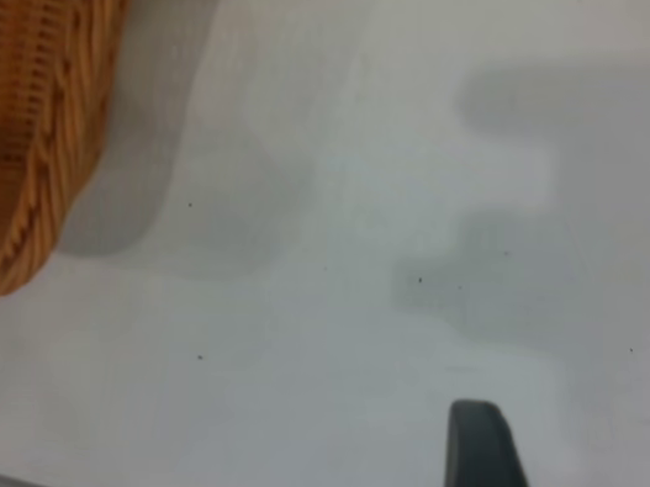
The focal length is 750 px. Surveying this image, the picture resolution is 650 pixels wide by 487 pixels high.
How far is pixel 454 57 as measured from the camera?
31.3cm

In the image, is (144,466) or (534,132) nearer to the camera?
(534,132)

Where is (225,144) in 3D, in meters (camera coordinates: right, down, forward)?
(-0.044, -0.043, 0.331)

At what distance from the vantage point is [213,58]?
12.85 inches

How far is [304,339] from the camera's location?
339 millimetres

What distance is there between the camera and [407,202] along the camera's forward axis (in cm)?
32.4

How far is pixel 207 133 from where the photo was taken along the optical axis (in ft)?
1.087

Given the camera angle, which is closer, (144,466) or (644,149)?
(644,149)

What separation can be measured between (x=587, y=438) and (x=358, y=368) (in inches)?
4.09

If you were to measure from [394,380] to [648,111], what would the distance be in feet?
0.504

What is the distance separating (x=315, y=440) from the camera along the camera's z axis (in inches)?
13.56

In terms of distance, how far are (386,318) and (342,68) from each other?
4.33 inches

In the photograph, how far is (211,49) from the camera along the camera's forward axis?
1.069 feet

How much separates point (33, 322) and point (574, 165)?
253 mm

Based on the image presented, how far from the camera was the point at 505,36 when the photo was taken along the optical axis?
310 millimetres

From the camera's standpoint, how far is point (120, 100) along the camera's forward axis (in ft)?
1.098

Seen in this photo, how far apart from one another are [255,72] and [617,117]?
5.91 inches

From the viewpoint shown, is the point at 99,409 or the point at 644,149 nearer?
the point at 644,149

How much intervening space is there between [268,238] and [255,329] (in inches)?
1.68

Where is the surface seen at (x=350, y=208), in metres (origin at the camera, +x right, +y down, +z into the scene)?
(0.011, -0.015, 0.328)

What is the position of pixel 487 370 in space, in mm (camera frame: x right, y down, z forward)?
(71, 56, 329)
